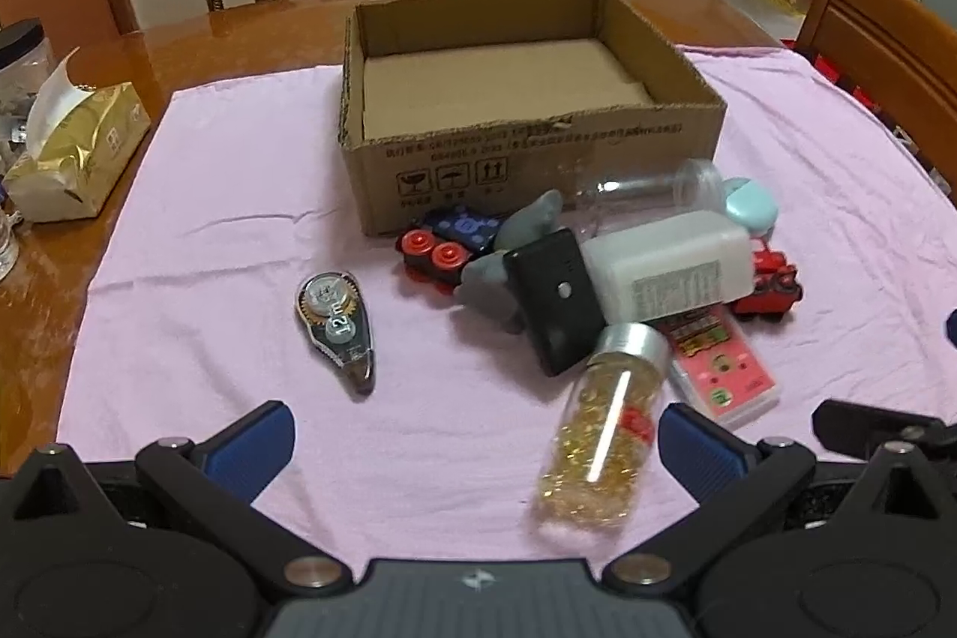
Rotate the picture 270 degrees clockwise. Does the correction tape end up below or above the gold tissue pack?

above

Ignoring the half of the frame that the part of the pink cloth at (x=199, y=341) is missing from, which half remains to look at, right or left?

left

After turning the printed photo 180 degrees, which side of the correction tape is the gold tissue pack on, right or left?

right

Would nudging the camera leftward bring the pink cloth at (x=199, y=341) closer to the middle of the view?

yes

